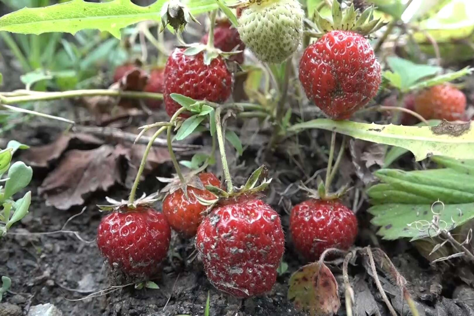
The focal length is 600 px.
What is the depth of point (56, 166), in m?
0.250
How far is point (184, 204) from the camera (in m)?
0.196
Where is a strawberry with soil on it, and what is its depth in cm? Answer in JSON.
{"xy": [341, 71], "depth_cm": 19.4}
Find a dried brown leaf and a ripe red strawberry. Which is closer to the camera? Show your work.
Dried brown leaf: at (82, 175), depth ≈ 24.3 cm
Ripe red strawberry: at (241, 247), depth ≈ 17.6 cm
Depths: 17.6 < 24.3
Closer: ripe red strawberry
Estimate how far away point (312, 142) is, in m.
0.247
